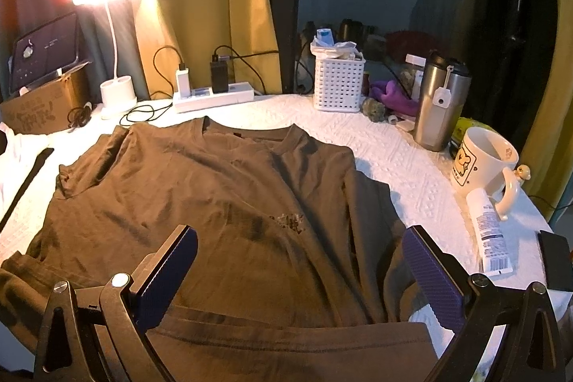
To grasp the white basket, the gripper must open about 0.10 m.
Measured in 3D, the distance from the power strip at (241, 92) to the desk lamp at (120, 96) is 0.33 m.
